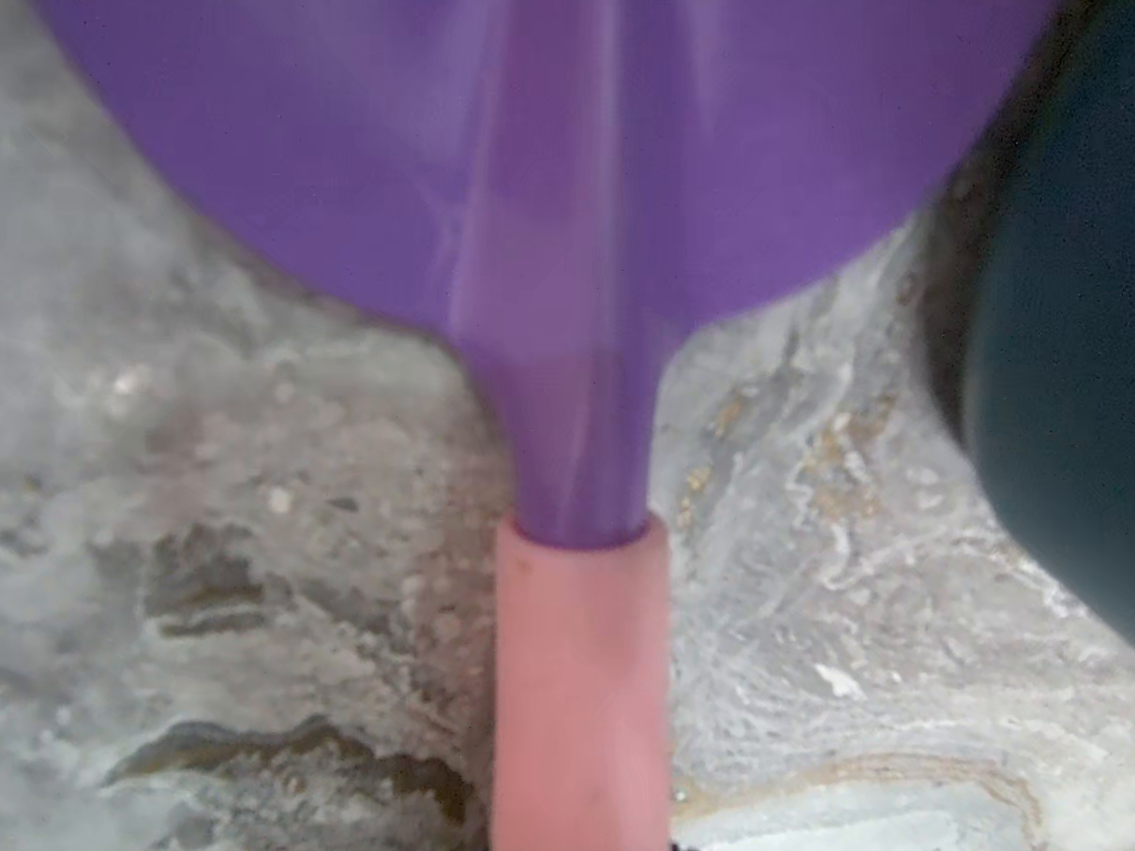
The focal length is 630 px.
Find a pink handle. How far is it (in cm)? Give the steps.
Pixel: (578, 826)
Endpoints: (493, 794), (669, 794)
Span in the image = 669 - 493 = 176 px
True span ≈ 1.9 cm
Distance from the camera = focal length * true span / span in the image = 630 * 1.9 / 176 = 6.8 cm
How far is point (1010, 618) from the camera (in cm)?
10.4
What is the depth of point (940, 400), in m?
0.075
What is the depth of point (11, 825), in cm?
6.9
